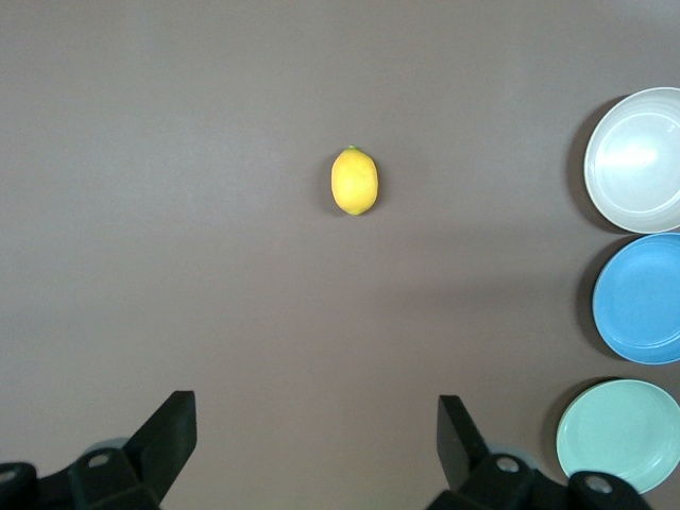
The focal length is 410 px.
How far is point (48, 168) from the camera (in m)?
0.58
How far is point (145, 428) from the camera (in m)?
0.12
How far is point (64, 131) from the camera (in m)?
0.58
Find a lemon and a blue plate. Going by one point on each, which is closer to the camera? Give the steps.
Lemon: pixel (353, 174), depth ≈ 53.5 cm
Blue plate: pixel (635, 298), depth ≈ 60.8 cm
Compare the depths: 53.5 < 60.8
Answer: lemon
